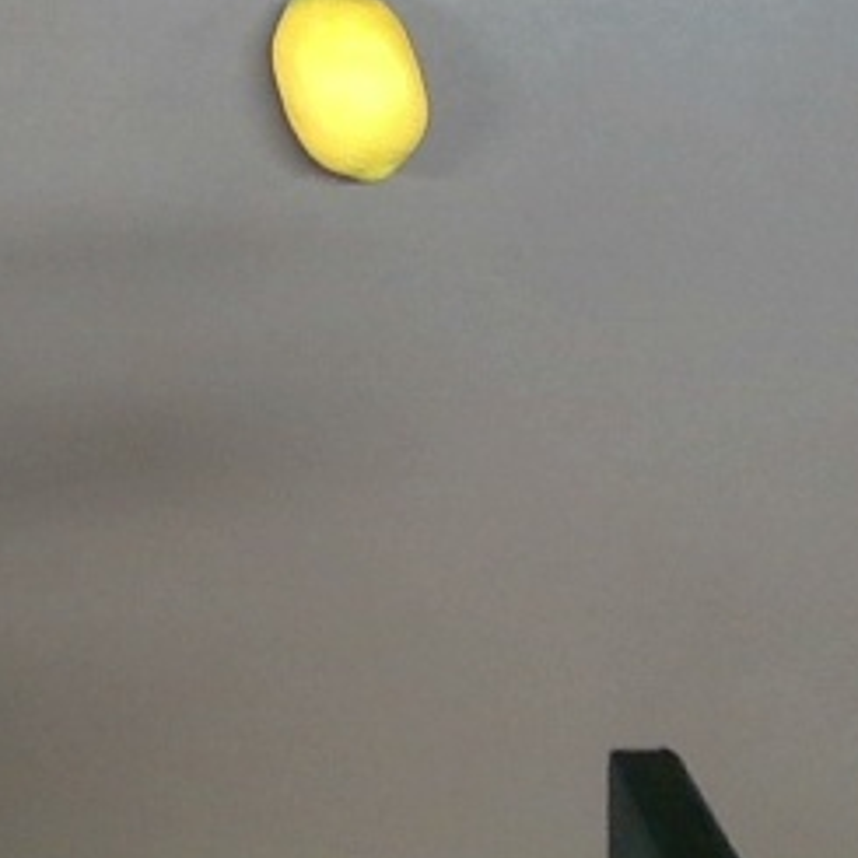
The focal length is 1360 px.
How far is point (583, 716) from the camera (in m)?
0.665
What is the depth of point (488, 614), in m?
0.657
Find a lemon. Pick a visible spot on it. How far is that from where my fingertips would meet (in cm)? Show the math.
Where the fingertips would meet: at (213, 772), depth ≈ 16.4 cm
Lemon: at (344, 64), depth ≈ 55.7 cm
Forward = object depth - fingertip depth = 55.7 - 16.4 = 39.3 cm
Right of the fingertips ≈ 2.8 cm
Down from the fingertips ≈ -14.7 cm
Straight-line distance = sqrt(forward^2 + right^2 + down^2) = sqrt(39.3^2 + 2.8^2 + (-14.7)^2) = 42.1 cm
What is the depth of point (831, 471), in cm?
63.6
